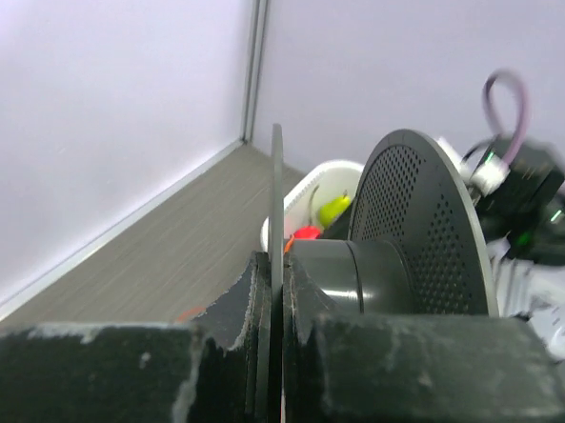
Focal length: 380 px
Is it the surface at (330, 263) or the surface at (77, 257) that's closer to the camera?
the surface at (330, 263)
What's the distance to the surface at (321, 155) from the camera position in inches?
39.5 inches
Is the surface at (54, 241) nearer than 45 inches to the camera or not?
yes
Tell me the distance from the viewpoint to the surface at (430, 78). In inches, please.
29.6 inches
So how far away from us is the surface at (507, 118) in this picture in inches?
28.2 inches
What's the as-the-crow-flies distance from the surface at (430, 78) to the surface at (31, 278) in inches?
33.5 inches
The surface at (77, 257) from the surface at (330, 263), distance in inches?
26.9 inches
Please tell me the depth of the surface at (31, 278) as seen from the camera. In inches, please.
26.3 inches
